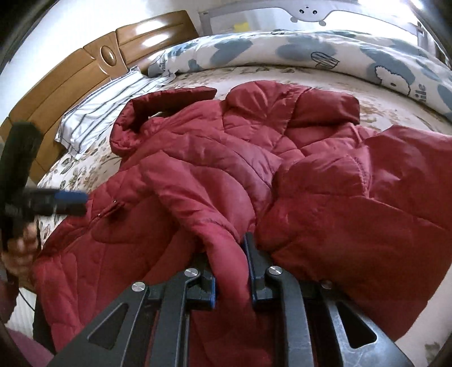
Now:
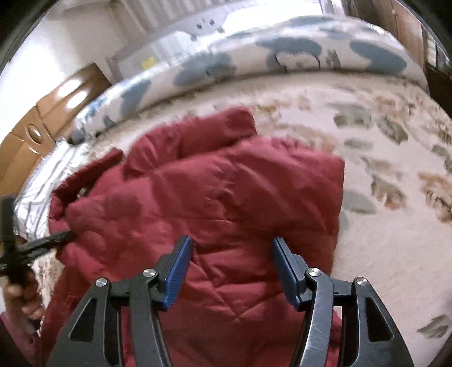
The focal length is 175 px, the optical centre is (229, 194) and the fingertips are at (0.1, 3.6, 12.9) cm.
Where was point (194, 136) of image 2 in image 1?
[309, 101]
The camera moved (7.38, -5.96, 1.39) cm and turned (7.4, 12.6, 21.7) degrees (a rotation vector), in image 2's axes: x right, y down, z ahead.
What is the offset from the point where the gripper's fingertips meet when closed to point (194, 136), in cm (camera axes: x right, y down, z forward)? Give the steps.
In image 1: (309, 101)
Lens distortion: too large to triangulate
Depth by eye ≈ 25.2 cm
Right of the camera ≈ -5.3 cm
Down from the camera ≈ -8.7 cm
Offset = (right, down, depth) - fingertips = (-5.3, -8.7, 25.2) - (0.1, 3.6, 12.9) = (-5.4, -12.3, 12.3) cm
Between the fingers? no
